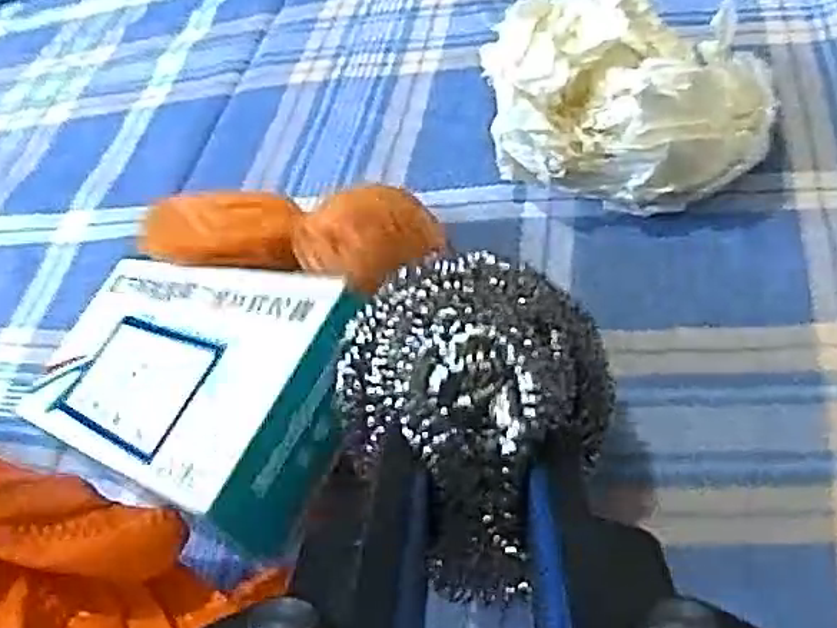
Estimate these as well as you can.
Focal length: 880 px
If you convert top-origin pixel y to y-up coordinates using y' = height - y, which has the smaller y', the crumpled white plastic wad or the steel wool scrubber?
1) the steel wool scrubber
2) the crumpled white plastic wad
1)
Does a tool sliding straight from the steel wool scrubber to the crumpled white plastic wad move toward the image's right edge?
1) no
2) yes
2)
If you listed the objects in the order a Hebrew reader scans a line, which comes first, the crumpled white plastic wad or the steel wool scrubber?
1) the crumpled white plastic wad
2) the steel wool scrubber
1)
